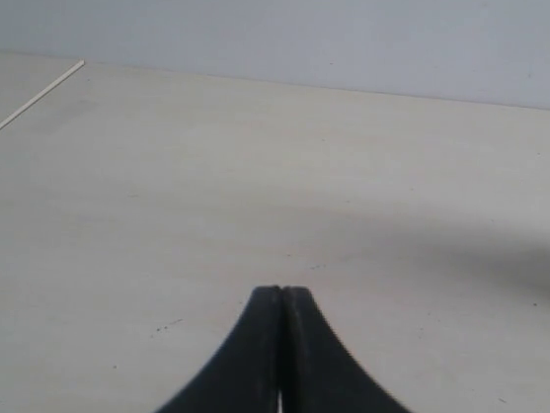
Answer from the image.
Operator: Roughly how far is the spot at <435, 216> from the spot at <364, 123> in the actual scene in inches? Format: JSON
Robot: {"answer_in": 7.2}
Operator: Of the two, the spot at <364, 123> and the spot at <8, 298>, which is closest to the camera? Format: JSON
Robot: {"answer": "spot at <8, 298>"}
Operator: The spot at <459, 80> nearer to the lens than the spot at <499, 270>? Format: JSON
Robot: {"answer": false}
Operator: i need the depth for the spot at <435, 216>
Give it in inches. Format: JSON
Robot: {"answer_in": 17.2}
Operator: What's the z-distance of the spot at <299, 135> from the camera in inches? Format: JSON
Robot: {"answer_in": 21.5}
